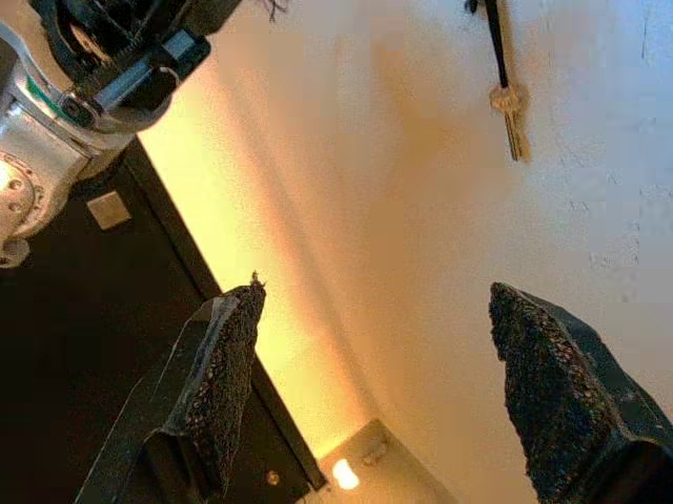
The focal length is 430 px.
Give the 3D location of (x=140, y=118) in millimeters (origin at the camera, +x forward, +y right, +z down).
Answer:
(185, -86, -55)

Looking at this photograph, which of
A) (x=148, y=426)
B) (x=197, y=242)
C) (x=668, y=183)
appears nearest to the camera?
(x=148, y=426)

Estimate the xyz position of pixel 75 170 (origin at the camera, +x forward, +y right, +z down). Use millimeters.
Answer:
(208, -129, -36)

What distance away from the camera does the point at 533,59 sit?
0.229m

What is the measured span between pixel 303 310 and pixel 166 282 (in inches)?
10.41

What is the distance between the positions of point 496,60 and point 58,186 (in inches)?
9.75

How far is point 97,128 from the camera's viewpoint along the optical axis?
7.35 inches

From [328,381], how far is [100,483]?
33.55 inches

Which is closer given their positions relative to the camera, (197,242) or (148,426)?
(148,426)

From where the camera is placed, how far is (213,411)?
0.076 metres

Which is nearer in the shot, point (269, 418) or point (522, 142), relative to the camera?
point (522, 142)

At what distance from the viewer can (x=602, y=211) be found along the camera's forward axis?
0.236 meters

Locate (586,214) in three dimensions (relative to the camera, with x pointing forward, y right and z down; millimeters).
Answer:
(244, 144, -17)

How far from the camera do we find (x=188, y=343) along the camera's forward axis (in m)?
0.083

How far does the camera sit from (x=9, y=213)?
0.693ft

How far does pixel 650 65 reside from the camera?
188 mm

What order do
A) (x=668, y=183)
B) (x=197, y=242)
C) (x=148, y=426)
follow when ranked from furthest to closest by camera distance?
(x=197, y=242) > (x=668, y=183) > (x=148, y=426)

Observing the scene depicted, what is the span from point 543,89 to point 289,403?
82.5cm

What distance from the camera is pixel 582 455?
0.072 metres

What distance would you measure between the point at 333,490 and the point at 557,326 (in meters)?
1.002

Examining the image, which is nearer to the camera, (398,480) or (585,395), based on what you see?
(585,395)

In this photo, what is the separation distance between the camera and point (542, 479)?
8.2cm
